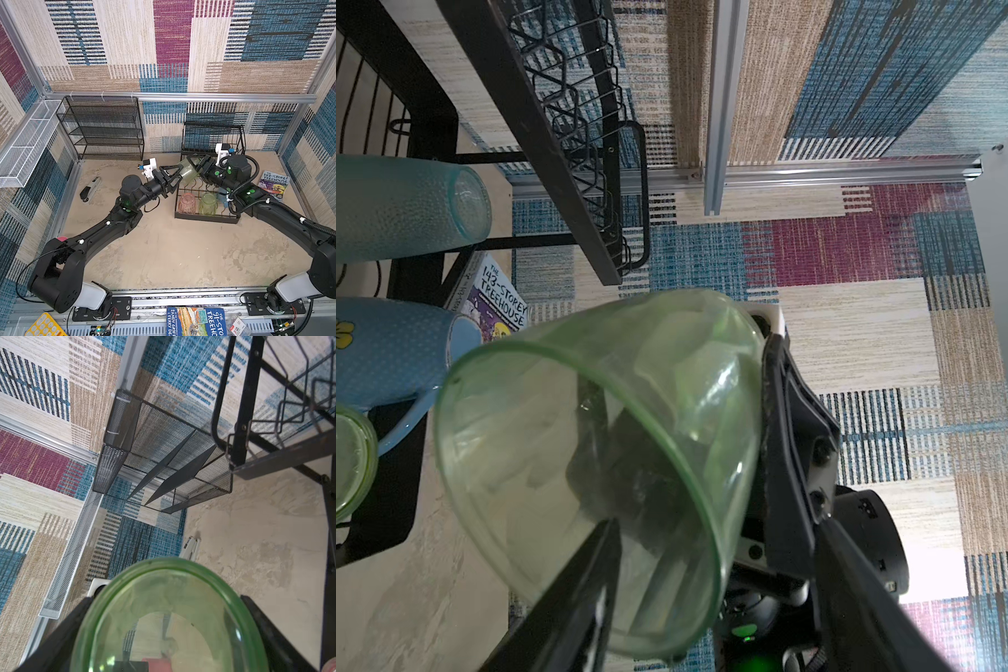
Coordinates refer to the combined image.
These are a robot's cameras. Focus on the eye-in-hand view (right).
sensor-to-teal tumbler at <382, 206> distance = 0.276 m
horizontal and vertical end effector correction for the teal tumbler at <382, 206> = left: 0.249 m, then up: 0.037 m
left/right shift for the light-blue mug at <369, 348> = left: 0.252 m
